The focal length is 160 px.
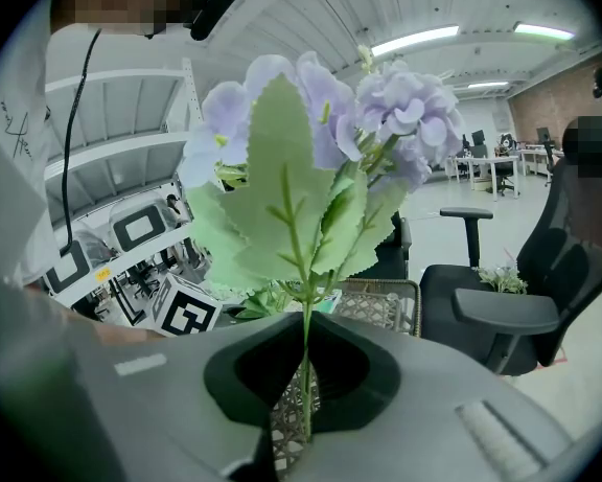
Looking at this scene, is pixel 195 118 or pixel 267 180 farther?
pixel 195 118

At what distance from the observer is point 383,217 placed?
0.309 feet

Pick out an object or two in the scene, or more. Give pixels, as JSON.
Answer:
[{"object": "stem", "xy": [306, 393]}]

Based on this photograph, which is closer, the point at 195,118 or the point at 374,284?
the point at 374,284

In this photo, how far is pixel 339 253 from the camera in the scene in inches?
3.56

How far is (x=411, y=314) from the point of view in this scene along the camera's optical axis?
0.326 metres

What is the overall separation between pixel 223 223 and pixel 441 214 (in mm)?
832

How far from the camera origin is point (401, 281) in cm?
42.5

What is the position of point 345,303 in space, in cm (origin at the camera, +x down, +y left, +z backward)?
(19.1, -13.3, -45.0)

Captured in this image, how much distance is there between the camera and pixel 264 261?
85 millimetres

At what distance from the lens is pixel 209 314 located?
173mm

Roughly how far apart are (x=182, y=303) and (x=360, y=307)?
0.419 meters

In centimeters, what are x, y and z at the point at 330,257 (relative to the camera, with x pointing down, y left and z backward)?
(1.0, -1.7, -9.1)

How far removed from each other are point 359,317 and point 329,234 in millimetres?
390

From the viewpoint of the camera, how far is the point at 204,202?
8.2 centimetres

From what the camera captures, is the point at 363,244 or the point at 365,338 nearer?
the point at 365,338

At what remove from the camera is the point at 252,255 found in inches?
3.26
